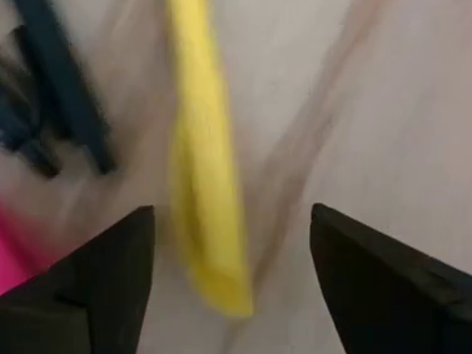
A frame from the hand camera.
**In the wrist cam view, is the yellow pen seen at (197, 124) up or down from where the gripper points, and by how much?**
up 27 millimetres

**Looking at the image, how far left or right of the fingertips is the yellow pen seen at (197, 124)?**
left 9 millimetres

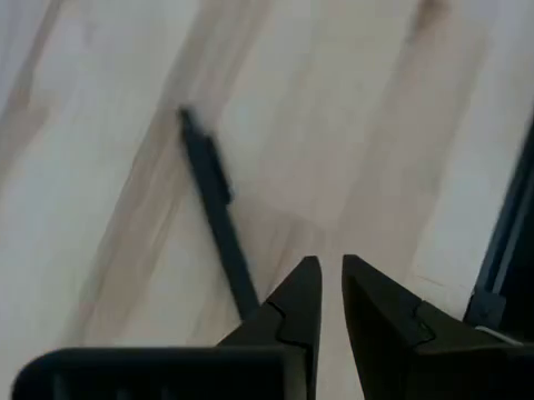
**In the wrist cam view, is the pen seen at (216, 211) up or down from where the gripper points, and by how much?**
up 4 millimetres

**Looking at the image, how far left or right of the fingertips is the pen seen at (216, 211)?**
left 41 millimetres

